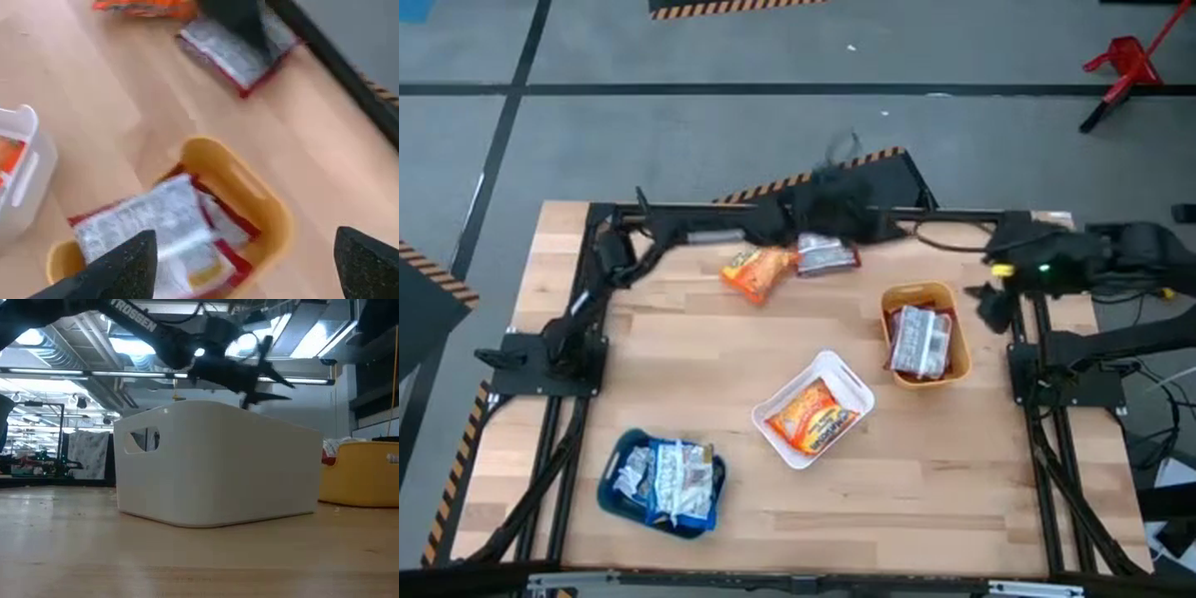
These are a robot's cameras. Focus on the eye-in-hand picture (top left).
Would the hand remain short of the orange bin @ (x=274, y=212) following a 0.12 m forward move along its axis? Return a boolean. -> true
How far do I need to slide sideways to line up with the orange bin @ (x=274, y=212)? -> right: 4.9 cm
